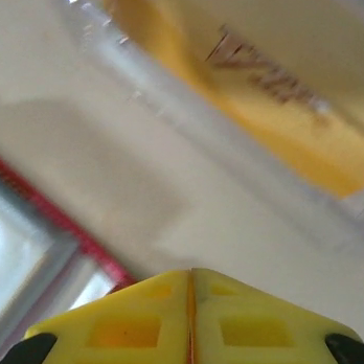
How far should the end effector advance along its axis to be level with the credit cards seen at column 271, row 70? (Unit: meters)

0.016 m

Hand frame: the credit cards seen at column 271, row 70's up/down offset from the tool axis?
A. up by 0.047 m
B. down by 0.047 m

A

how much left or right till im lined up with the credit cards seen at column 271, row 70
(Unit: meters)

Right by 0.017 m

